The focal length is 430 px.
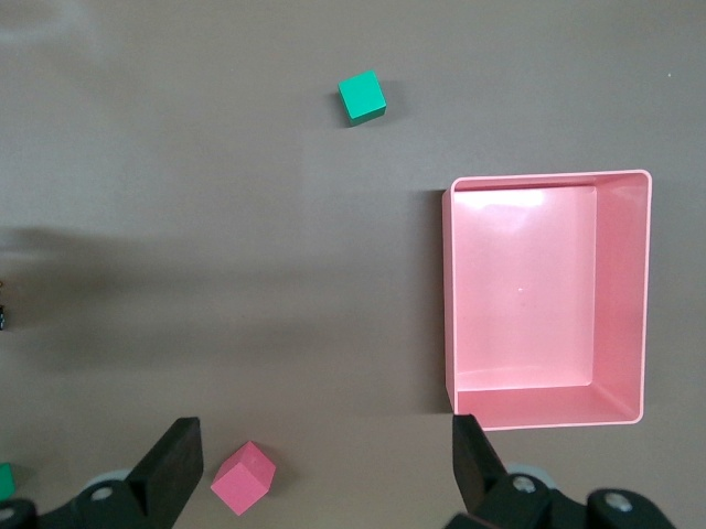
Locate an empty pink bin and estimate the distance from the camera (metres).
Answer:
[448, 298], 0.584 metres

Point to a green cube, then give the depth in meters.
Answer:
[362,98], 0.544 meters

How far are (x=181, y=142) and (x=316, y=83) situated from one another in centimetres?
20.8

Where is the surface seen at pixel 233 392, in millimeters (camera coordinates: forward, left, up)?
(649, 186, -193)

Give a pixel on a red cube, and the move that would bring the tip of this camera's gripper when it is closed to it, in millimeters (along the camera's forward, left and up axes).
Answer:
(244,476), offset (428, 144, -234)

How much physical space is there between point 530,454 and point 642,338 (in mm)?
255

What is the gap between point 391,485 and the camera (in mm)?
665

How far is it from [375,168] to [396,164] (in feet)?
0.098

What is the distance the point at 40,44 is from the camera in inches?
23.08

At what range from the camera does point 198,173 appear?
0.607m

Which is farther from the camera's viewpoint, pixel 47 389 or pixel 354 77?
pixel 47 389

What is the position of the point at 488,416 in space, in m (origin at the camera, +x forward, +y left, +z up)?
(0.573, -0.179, -0.202)

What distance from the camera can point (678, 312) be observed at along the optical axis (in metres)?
0.625

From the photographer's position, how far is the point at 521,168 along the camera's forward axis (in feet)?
1.972

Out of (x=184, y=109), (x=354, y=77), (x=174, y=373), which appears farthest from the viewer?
(x=174, y=373)

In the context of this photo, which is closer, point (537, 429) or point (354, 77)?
point (354, 77)

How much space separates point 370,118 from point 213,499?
24.80 inches

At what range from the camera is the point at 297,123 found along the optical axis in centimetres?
59.6

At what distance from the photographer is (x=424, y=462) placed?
66.0 centimetres

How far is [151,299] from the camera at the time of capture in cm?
63.1
